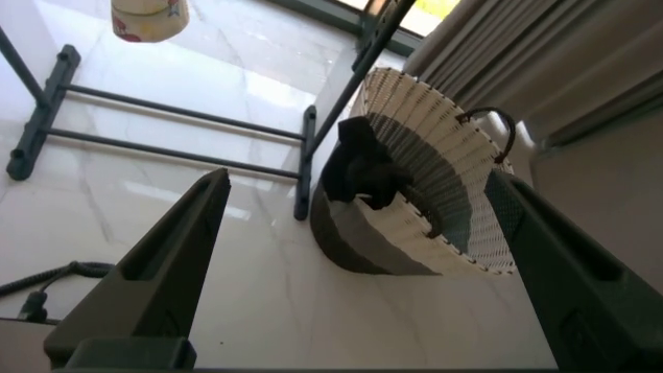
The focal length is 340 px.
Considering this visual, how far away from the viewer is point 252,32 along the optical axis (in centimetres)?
111.3

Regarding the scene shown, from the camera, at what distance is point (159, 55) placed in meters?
0.968

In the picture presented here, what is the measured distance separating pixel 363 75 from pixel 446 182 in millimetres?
380

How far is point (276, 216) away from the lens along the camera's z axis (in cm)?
95.6

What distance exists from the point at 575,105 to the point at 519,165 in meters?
0.298

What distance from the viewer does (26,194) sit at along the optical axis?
0.760 m

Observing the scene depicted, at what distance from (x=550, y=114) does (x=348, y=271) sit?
1040mm

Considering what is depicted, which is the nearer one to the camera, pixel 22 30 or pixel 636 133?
pixel 22 30

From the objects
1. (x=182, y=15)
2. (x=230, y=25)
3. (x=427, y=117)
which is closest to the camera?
(x=182, y=15)

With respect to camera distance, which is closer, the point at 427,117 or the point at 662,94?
the point at 427,117

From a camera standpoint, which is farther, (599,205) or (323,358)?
(599,205)

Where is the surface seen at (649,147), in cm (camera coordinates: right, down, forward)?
(107.8, -13.1, 112.7)

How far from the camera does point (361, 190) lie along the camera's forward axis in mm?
602

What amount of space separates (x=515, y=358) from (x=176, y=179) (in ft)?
3.848

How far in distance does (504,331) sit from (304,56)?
114.1 cm

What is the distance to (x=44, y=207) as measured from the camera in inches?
30.14

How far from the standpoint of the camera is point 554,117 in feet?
4.356

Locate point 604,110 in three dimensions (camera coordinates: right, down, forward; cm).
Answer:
(101.5, -28.4, 124.0)

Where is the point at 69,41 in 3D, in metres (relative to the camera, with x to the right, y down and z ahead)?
(-0.704, -0.391, 0.889)

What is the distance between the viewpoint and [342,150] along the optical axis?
0.639 m

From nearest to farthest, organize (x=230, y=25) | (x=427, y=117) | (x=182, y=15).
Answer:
1. (x=182, y=15)
2. (x=427, y=117)
3. (x=230, y=25)

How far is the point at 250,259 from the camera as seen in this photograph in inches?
35.09

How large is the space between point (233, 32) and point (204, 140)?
0.399 m
